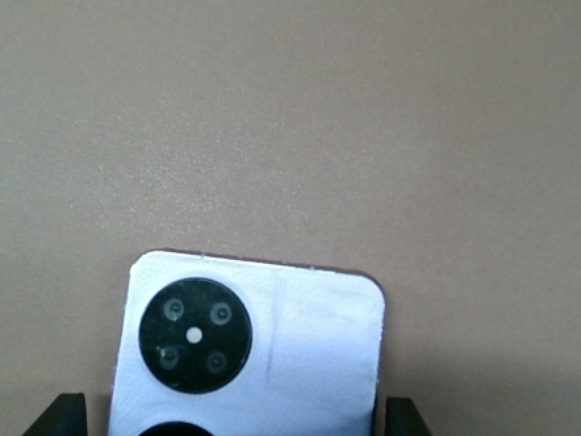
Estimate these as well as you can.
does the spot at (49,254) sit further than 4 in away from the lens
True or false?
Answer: True
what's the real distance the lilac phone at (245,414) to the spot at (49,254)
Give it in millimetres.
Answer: Approximately 82 mm.
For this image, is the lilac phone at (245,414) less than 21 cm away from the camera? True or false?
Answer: True
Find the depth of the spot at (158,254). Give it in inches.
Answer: Roughly 6.1 in.
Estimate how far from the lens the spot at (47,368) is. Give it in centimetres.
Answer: That's 15.9 cm.
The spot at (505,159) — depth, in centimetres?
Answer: 16.4 cm, roughly.
